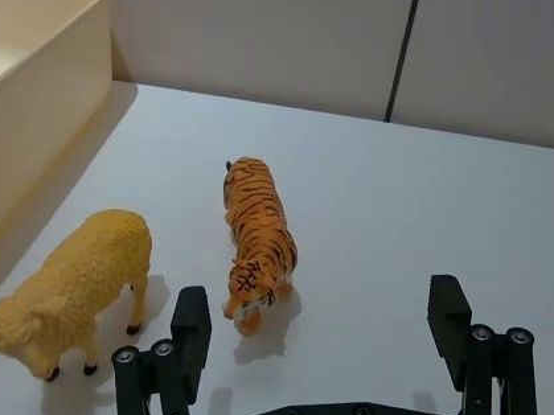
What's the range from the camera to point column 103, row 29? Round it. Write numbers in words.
thirty-two centimetres
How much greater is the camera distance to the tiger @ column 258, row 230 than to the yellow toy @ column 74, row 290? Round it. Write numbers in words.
three centimetres
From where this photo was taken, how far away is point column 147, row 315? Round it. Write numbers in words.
twenty-five centimetres
